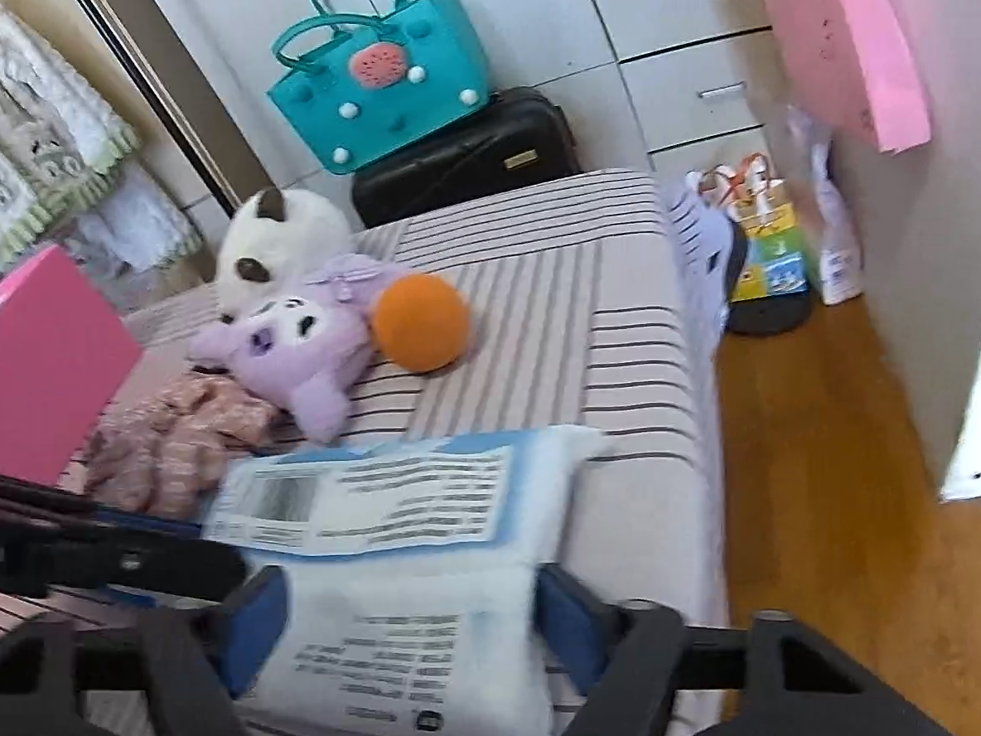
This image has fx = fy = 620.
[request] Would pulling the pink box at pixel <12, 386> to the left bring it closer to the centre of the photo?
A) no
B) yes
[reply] A
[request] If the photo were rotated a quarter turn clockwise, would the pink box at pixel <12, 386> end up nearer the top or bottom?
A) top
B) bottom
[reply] A
